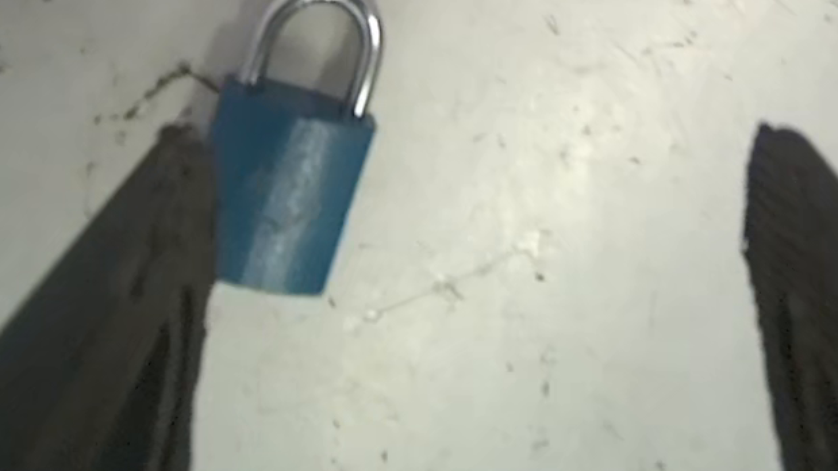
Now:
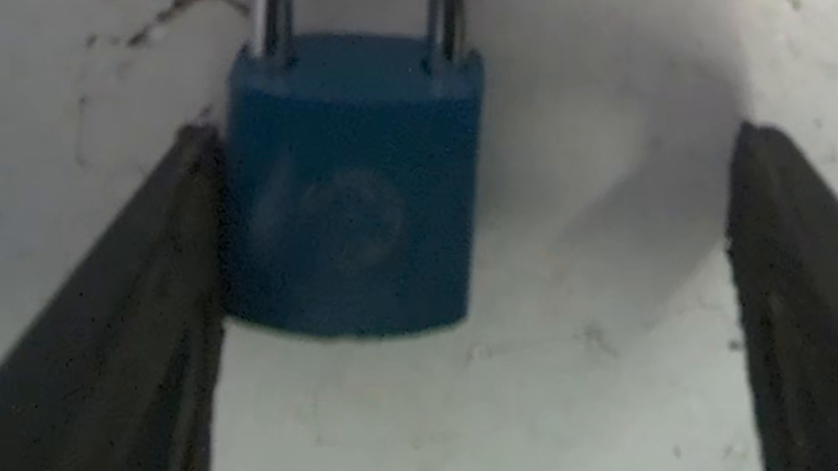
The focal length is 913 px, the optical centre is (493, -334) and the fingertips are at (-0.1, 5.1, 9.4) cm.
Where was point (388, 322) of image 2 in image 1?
[320, 272]
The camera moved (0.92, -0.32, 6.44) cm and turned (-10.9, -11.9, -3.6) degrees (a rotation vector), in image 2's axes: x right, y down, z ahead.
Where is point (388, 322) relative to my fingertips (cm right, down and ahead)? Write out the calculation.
Match in image 1: (320, 272)
Lens distortion: small
Corrected for the turn = (320, 272) rotated by (10.9, 11.9, 3.6) degrees = (491, 34)
Disparity in y = 34 - 322 = -288 px
Pixels from centre = 34 - (-334) = 368 px
Depth = (focal length · move down - pixels from centre · move ahead) / disparity = (913 · (-0.32) - 368 · 6.44) / (-288) = (-292.16 - 2369.92) / (-288) = -2662.08 / (-288) = 9.2 cm
Right of the camera ≈ -1.1 cm
Down from the camera ≈ 6.2 cm
From the fingertips = (right, down, depth) - fingertips = (-1.1, 6.2, 9.2) - (-0.1, 5.1, 9.4) = (-1.0, 1.1, -0.2) cm
If I closed now, would that point be between the fingertips? yes
